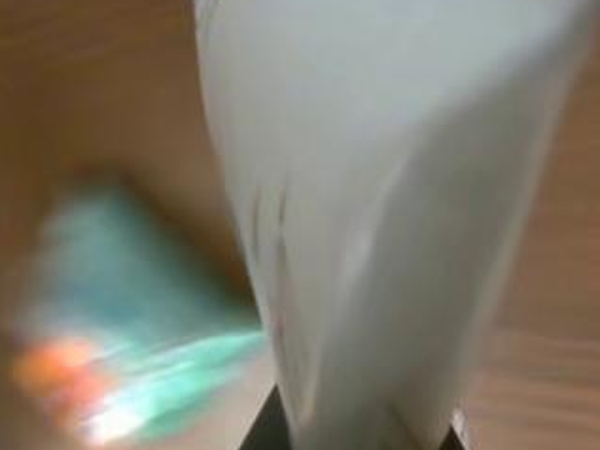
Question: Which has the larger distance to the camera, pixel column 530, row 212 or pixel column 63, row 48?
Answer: pixel column 63, row 48

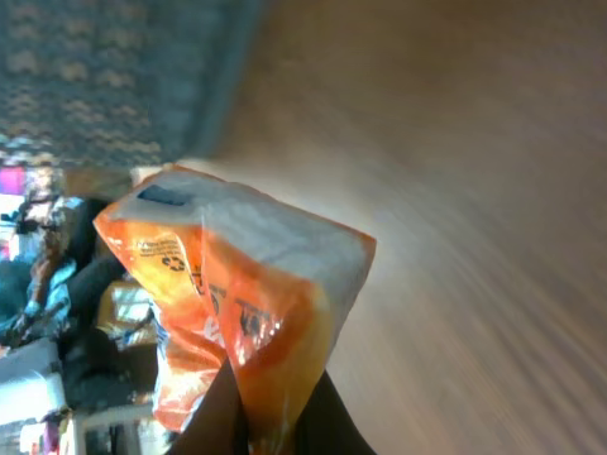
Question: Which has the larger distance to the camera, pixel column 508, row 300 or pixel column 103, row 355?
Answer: pixel column 103, row 355

